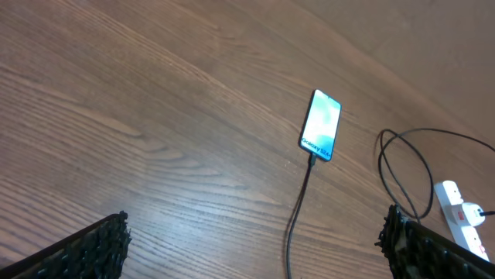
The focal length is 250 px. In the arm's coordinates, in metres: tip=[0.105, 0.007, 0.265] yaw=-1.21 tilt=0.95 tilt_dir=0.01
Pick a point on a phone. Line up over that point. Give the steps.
Phone: pixel (319, 135)
Where the gripper would land: (153, 243)
Gap right in the image ≈ 0.289 m
Gap up in the image ≈ 0.208 m
Image right, in the arm's axes = (cos(yaw), sin(yaw)) = (cos(-1.21), sin(-1.21)) = (0.353, -0.936)
Image up, in the arm's axes = (-sin(yaw), cos(yaw)) = (0.936, 0.353)
Move = gap right × image right + gap up × image up = 0.289 × (0.353, -0.936) + 0.208 × (0.936, 0.353) = (0.297, -0.197) m
Target = tip + move = (0.105, 0.007) + (0.297, -0.197) = (0.402, -0.190) m
Distance to move = √(0.297² + (-0.197)²) = 0.356 m
Lined up before the move (within 0.02 m)? 0.356 ≥ 0.02, so no
